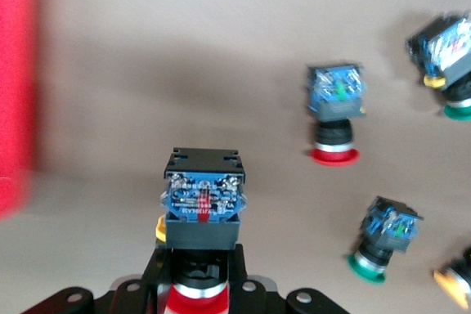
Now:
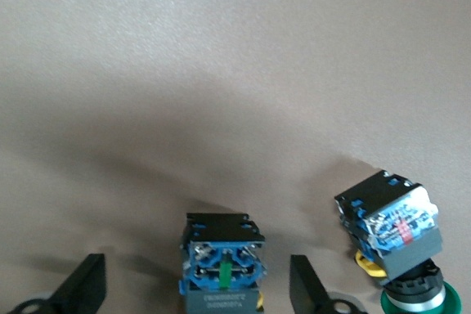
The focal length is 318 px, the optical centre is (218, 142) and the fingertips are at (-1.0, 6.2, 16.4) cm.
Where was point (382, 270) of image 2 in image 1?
[441, 80]
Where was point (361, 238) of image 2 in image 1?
[426, 64]
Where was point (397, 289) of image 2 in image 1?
[455, 94]
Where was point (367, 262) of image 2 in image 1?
[431, 80]
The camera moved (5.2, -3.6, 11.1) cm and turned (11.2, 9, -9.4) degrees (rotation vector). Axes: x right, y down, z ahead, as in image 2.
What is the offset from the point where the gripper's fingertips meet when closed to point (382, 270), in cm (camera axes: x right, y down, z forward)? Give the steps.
Same point in image 1: (441, 80)
Lens distortion: small
Corrected for the turn = (441, 80) rotated by (-11.2, -9, 9.4) degrees = (374, 175)
Shift in y = 175 - 270 = -95 px
Pixels from centre = 175 - 142 = 33 px
Depth = (focal length * move down - pixels from centre * move ahead) / shift = (318 * (-3.6) - 33 * 11.1) / (-95) = (-1144.8 - 366.3) / (-95) = -1511.1 / (-95) = 15.9 cm
Right of the camera = (x - centre x) * depth / focal length = (382 - 218) * 15.9 / 318 = 8.2 cm
Down from the camera = (y - centre y) * depth / focal length = (270 - 142) * 15.9 / 318 = 6.4 cm
Offset = (right, down, depth) - fingertips = (8.2, 6.4, 15.9) - (-1.0, 6.2, 16.4) = (9.2, 0.2, -0.5) cm
Would closing now pinch that exact spot? no
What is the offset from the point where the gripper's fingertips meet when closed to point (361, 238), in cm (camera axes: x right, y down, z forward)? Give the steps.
Same point in image 1: (426, 64)
Lens distortion: small
Corrected for the turn = (426, 64) rotated by (-11.2, -9, 9.4) degrees = (362, 159)
Shift in y = 159 - 238 = -79 px
Pixels from centre = 159 - 142 = 17 px
Depth = (focal length * move down - pixels from centre * move ahead) / shift = (318 * (-3.6) - 17 * 11.1) / (-79) = (-1144.8 - 188.7) / (-79) = -1333.5 / (-79) = 16.9 cm
Right of the camera = (x - centre x) * depth / focal length = (361 - 218) * 16.9 / 318 = 7.6 cm
Down from the camera = (y - centre y) * depth / focal length = (238 - 142) * 16.9 / 318 = 5.1 cm
Offset = (right, down, depth) - fingertips = (7.6, 5.1, 16.9) - (-1.0, 6.2, 16.4) = (8.6, -1.1, 0.5) cm
Would closing now pinch that exact spot? no
